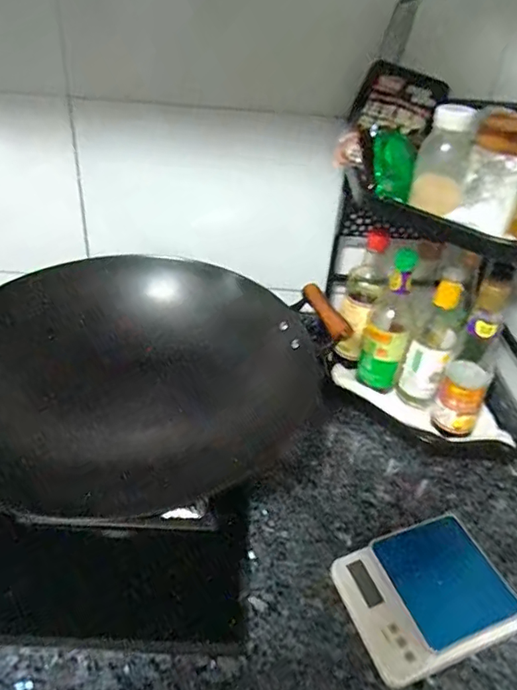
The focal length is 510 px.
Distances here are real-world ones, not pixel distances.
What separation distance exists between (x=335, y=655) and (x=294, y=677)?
0.158ft

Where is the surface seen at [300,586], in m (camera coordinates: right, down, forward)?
(0.048, 0.277, 0.615)

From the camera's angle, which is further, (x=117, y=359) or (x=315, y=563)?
(x=117, y=359)

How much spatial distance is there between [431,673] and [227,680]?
8.19 inches

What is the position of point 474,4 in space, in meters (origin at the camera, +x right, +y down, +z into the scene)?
(0.279, -0.440, 0.636)

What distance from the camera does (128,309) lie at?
73.9 cm

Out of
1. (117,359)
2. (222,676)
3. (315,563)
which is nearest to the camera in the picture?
(222,676)

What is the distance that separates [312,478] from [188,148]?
56.6cm

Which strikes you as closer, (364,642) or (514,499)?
(364,642)

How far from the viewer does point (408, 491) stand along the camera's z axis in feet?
2.40

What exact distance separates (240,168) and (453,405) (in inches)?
21.06

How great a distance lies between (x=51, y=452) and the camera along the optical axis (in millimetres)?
678

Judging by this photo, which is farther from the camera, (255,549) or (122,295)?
(122,295)

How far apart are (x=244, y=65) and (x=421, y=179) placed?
0.31 m

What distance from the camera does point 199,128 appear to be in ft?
2.64

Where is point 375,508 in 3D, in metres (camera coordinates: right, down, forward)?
(0.157, 0.218, 0.710)

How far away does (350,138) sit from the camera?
2.261ft

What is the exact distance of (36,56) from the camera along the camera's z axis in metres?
0.70

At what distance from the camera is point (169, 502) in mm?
665

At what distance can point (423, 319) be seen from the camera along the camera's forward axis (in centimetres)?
79.4

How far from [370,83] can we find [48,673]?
29.83 inches

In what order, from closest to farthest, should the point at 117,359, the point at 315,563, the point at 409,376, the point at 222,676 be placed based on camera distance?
the point at 222,676 → the point at 315,563 → the point at 117,359 → the point at 409,376

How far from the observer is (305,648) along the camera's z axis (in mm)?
565
